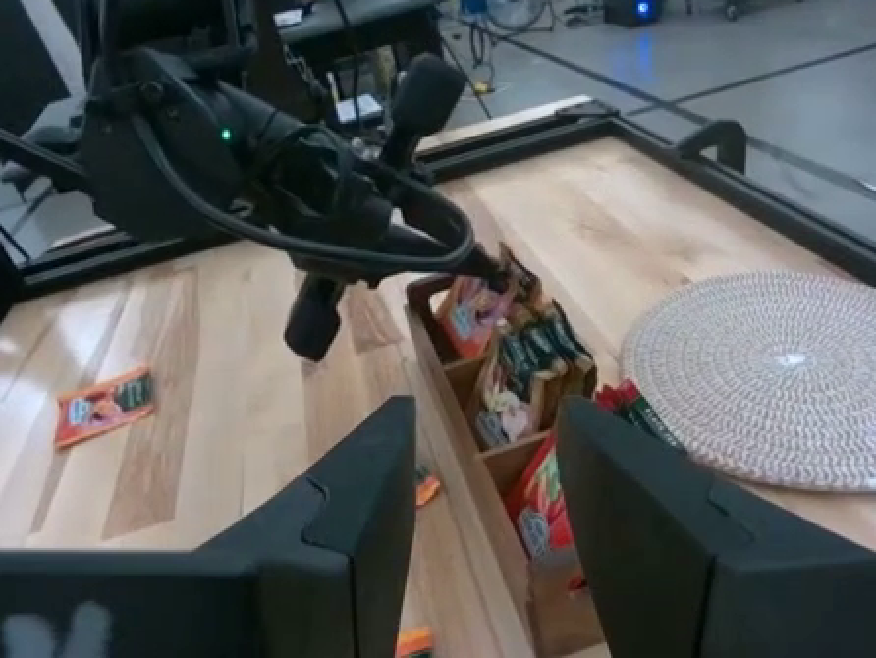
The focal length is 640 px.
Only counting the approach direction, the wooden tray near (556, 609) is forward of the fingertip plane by 10.6 cm.
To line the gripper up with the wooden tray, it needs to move 4.4 cm to the right.
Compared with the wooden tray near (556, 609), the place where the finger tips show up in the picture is higher.
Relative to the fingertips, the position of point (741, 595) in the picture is lower.
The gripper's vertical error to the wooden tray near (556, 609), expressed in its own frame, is 15.3 cm down.
